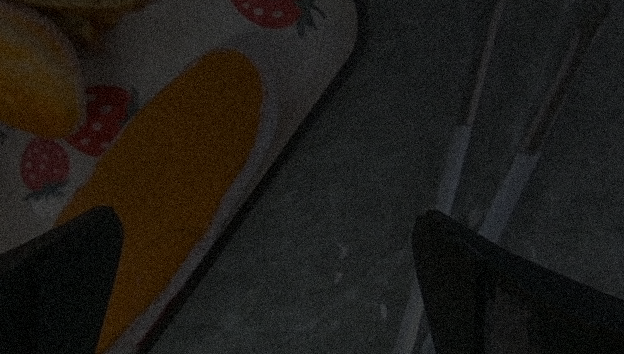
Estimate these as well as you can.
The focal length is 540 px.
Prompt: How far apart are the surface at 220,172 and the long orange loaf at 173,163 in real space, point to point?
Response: about 1.0 inches

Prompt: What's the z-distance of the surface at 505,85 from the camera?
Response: about 12.9 inches

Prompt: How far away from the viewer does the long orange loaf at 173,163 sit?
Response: about 11.1 inches

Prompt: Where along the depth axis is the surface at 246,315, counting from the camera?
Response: about 12.5 inches

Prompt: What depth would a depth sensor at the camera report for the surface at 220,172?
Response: about 11.1 inches

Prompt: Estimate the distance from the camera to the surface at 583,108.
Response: about 12.8 inches

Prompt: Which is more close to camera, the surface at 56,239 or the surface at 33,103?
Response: the surface at 56,239

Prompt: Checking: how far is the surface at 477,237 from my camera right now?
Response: about 4.9 inches

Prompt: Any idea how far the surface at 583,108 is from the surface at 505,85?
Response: about 1.9 inches

